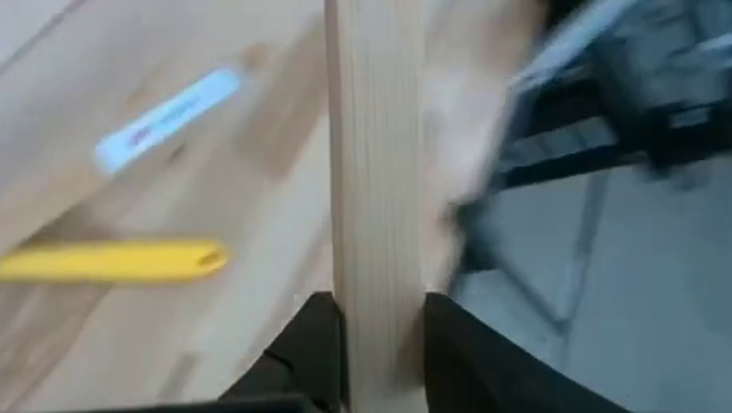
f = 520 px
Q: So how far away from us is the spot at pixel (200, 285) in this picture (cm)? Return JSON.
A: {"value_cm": 24.3}
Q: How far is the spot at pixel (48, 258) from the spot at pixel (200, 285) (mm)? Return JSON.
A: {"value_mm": 68}
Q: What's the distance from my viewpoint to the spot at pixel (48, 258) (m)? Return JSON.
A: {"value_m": 0.193}
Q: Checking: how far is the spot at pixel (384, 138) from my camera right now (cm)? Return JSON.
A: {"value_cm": 10.4}
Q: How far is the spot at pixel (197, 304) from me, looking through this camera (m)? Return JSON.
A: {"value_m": 0.240}
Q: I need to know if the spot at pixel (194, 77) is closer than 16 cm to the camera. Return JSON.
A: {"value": false}
